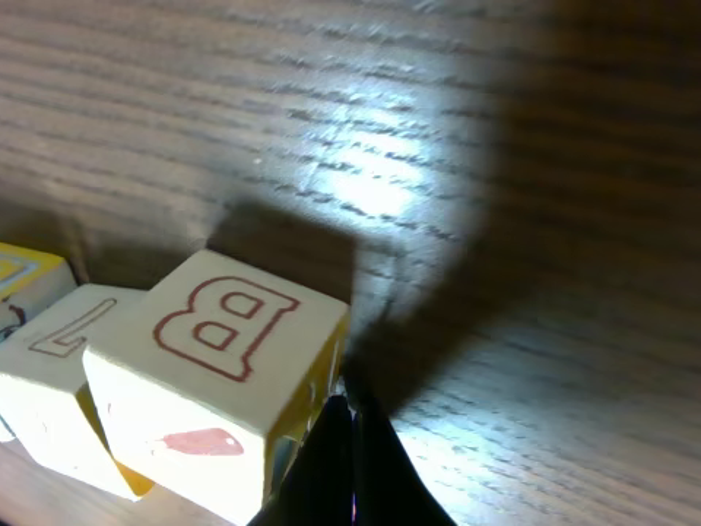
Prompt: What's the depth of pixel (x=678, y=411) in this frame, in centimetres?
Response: 6.9 centimetres.

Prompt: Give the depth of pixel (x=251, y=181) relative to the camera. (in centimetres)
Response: 7.6 centimetres.

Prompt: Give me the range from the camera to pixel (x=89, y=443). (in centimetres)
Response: 9.2 centimetres.

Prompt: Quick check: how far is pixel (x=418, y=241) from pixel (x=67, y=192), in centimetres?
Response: 7.3 centimetres.

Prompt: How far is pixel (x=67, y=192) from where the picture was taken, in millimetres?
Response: 96 millimetres.

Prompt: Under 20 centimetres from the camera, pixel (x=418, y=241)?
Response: Yep.

